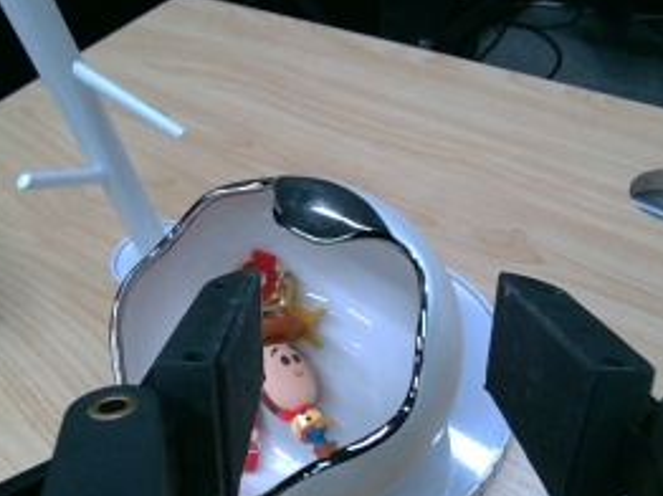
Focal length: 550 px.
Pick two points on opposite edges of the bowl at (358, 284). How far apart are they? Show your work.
Real size ≈ 13.6 cm
Edges: (188, 211), (407, 474)
Size in pixels = sqrt((407 - 188)^2 + (474 - 211)^2) = 342 px
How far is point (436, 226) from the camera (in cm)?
34.0
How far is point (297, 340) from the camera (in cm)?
25.7
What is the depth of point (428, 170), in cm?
37.3
